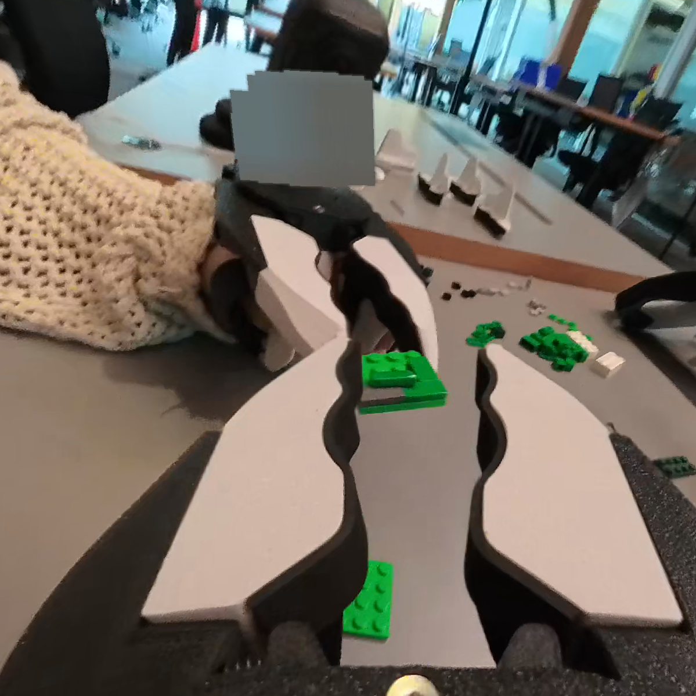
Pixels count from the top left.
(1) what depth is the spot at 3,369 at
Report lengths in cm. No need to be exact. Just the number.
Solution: 27
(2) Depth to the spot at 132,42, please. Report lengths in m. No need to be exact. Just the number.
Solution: 4.99
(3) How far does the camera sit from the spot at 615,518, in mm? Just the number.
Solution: 67
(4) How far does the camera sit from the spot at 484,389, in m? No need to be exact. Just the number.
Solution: 0.11
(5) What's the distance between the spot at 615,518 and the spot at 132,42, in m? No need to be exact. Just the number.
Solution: 6.00
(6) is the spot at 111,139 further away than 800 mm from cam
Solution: nope
